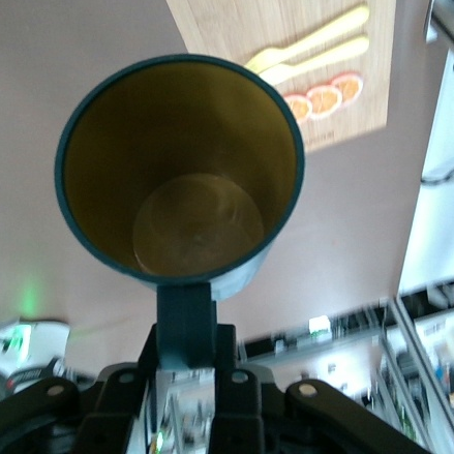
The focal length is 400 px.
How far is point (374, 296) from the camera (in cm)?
142.8
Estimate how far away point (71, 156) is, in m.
0.141
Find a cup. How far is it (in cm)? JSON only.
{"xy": [182, 165], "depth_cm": 21.6}
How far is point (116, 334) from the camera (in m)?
1.221
